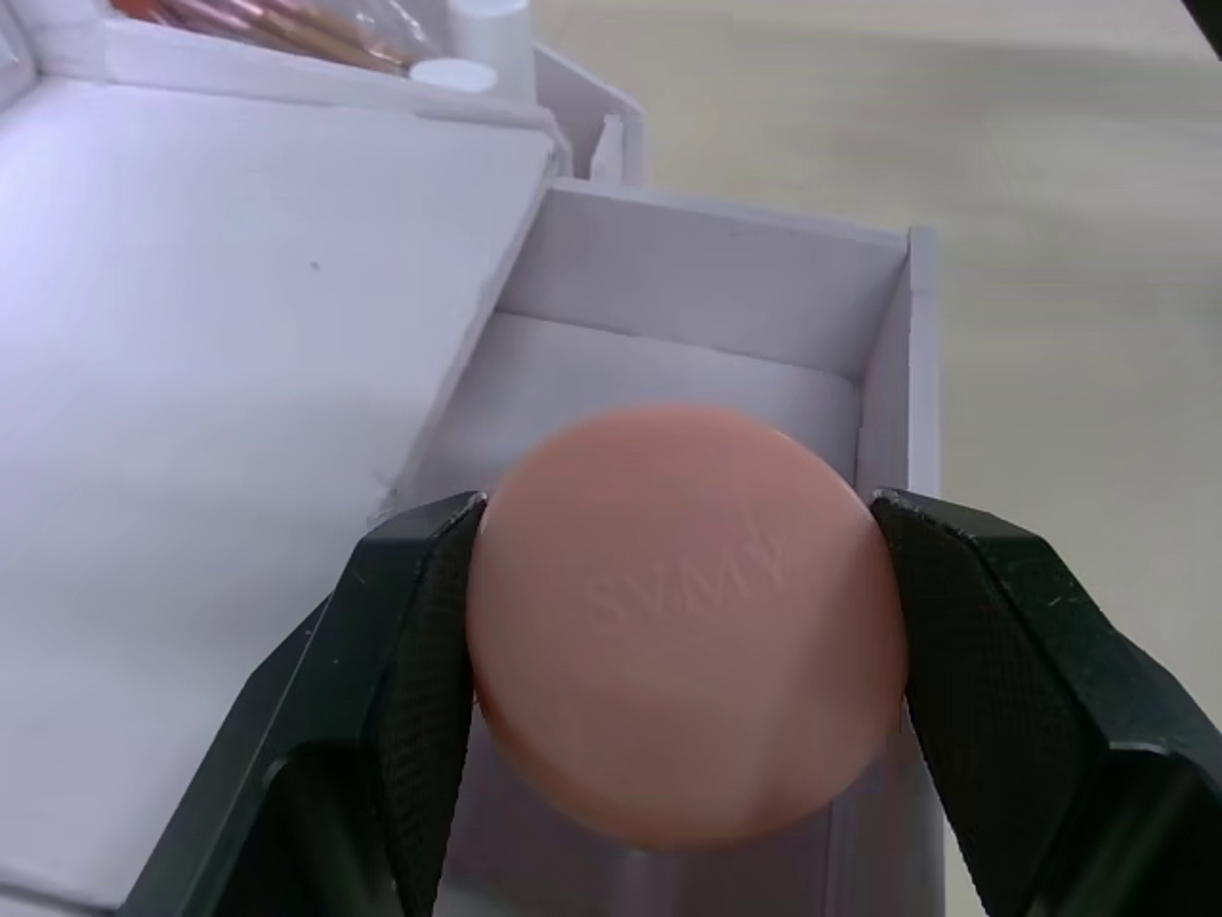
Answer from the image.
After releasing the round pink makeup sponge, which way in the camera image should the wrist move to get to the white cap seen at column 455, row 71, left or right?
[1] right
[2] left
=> [2] left
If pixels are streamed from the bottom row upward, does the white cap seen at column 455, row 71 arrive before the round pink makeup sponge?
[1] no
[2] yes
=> [1] no
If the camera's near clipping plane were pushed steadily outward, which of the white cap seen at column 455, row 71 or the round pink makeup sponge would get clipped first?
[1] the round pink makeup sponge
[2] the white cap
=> [1] the round pink makeup sponge
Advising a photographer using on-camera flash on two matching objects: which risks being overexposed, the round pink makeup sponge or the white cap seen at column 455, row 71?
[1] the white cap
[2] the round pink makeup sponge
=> [2] the round pink makeup sponge
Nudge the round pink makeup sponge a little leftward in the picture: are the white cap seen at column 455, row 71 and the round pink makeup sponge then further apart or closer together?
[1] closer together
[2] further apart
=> [1] closer together
